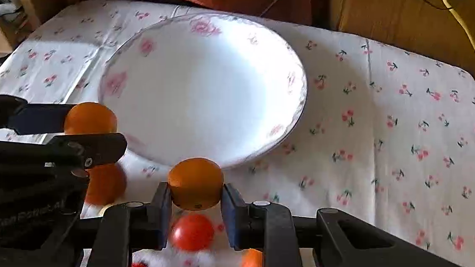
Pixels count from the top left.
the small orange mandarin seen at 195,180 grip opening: 2.5cm.
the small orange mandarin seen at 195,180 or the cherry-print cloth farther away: The cherry-print cloth.
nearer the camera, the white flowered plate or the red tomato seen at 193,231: The red tomato.
